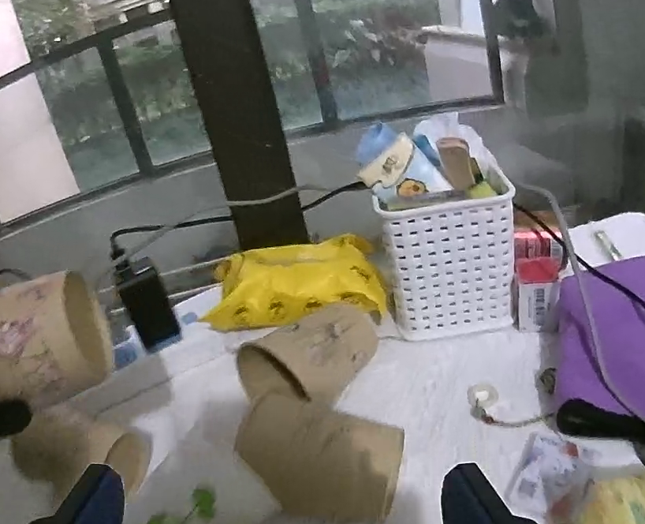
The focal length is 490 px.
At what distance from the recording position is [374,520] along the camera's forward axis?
23.6cm

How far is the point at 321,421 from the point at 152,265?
21.0 centimetres

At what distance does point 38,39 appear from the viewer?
1.480 feet

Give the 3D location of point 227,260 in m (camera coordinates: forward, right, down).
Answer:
(0.420, -0.083, -0.002)

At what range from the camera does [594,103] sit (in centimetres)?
89.9

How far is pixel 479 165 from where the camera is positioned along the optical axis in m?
0.339

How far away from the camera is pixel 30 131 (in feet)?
1.656

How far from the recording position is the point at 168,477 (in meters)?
0.229

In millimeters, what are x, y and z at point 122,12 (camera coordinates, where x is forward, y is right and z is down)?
(463, -216, -292)

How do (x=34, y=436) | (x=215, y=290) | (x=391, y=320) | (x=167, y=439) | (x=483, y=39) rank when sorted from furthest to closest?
(x=483, y=39) > (x=215, y=290) > (x=391, y=320) > (x=167, y=439) > (x=34, y=436)

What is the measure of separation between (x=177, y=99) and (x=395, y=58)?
345 millimetres

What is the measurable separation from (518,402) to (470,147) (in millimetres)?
183

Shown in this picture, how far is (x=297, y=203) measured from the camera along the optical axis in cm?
46.9

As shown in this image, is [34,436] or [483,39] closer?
[34,436]

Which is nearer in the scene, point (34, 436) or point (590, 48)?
point (34, 436)

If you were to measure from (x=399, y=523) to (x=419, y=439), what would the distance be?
0.062 m

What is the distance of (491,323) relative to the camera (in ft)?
1.178

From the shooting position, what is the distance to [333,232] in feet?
1.530

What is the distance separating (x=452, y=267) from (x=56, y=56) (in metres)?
0.487

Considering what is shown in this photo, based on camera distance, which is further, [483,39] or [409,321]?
[483,39]

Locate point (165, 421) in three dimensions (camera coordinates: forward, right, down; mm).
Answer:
(336, -118, 118)

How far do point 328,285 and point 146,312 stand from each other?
15.3 centimetres

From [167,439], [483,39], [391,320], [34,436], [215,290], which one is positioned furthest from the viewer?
[483,39]
